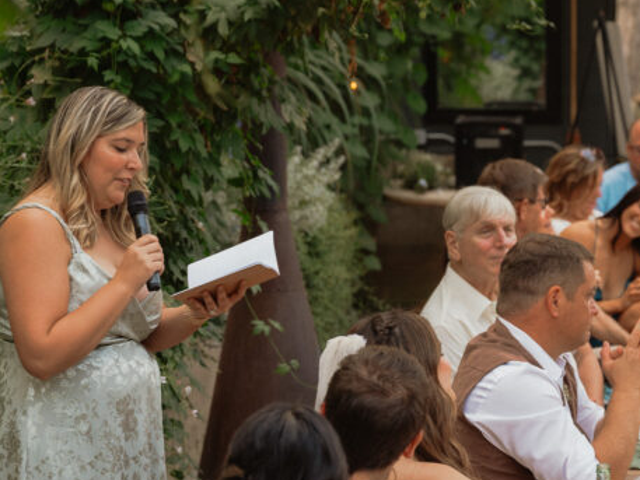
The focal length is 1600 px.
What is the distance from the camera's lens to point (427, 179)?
39.2ft

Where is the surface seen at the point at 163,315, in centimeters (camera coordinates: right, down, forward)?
(-39, 19, 393)

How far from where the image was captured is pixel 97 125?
12.0 feet

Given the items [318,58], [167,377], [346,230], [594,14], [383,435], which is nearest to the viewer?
[383,435]

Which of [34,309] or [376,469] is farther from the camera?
[34,309]

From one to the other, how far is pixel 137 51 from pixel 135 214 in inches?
63.1

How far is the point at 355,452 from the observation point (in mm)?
2879

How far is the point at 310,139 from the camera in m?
9.75

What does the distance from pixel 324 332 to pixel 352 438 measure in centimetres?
582

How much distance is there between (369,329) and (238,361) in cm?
283

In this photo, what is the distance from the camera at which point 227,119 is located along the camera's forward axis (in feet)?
19.0

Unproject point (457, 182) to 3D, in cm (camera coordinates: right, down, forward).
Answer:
(102, -42, 1185)

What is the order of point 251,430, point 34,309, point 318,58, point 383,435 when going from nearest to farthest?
point 251,430, point 383,435, point 34,309, point 318,58

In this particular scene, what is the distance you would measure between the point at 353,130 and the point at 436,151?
3.24 metres

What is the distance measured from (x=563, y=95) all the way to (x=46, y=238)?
30.5ft

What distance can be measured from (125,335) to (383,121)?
6.97m

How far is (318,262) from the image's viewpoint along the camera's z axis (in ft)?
29.5

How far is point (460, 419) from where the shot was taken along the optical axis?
12.8ft

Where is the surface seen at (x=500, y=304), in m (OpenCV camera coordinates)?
(0.46, 0.16, 4.05)

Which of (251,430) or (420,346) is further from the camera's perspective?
(420,346)

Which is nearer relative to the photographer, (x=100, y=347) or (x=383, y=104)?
(x=100, y=347)

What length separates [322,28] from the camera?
5668 millimetres

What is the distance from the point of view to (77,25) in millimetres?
5425
